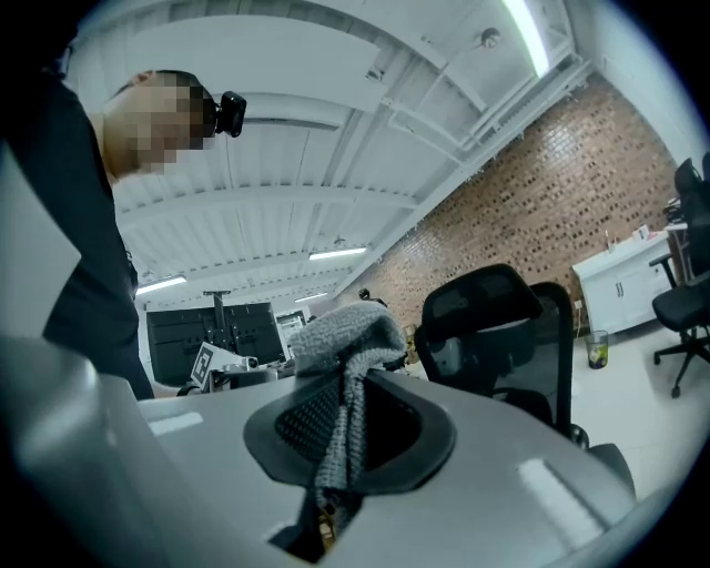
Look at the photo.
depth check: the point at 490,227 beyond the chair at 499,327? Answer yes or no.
Yes
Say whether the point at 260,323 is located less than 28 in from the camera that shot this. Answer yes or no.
No
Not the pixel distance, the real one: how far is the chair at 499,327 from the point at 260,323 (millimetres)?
About 1806 mm
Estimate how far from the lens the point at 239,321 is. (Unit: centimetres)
About 136.9 cm
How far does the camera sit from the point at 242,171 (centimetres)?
About 136.5 cm
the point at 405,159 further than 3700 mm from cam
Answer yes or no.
No
